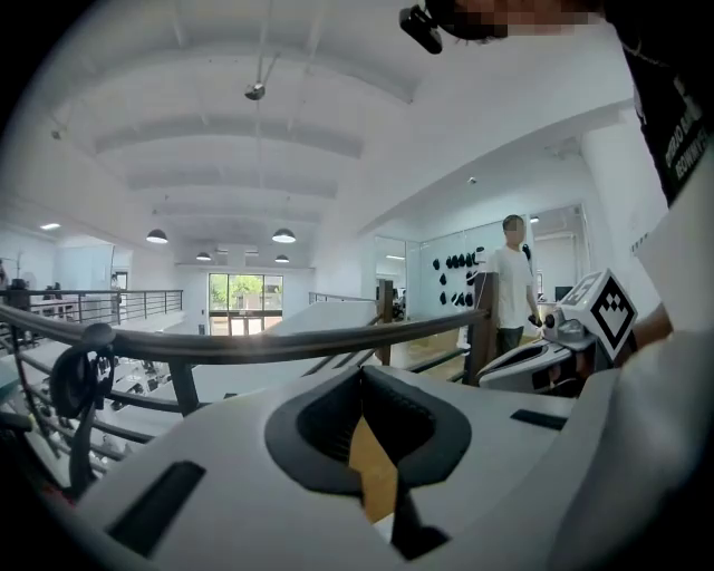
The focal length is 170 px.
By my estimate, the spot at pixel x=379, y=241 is 3.92 m from the camera.
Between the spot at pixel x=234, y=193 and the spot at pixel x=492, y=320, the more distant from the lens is the spot at pixel x=234, y=193.
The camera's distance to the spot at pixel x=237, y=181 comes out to 2.99 m.
